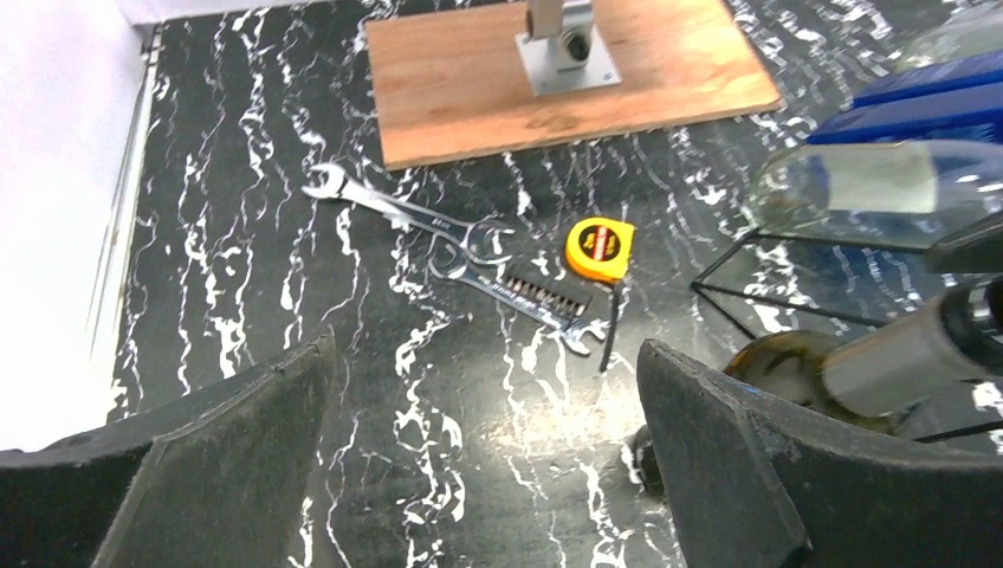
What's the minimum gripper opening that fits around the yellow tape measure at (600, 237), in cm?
5.6 centimetres
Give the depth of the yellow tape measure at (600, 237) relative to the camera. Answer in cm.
47.0 centimetres
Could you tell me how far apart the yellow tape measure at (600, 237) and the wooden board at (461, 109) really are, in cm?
21.2 centimetres
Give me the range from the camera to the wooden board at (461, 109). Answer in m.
0.550 metres
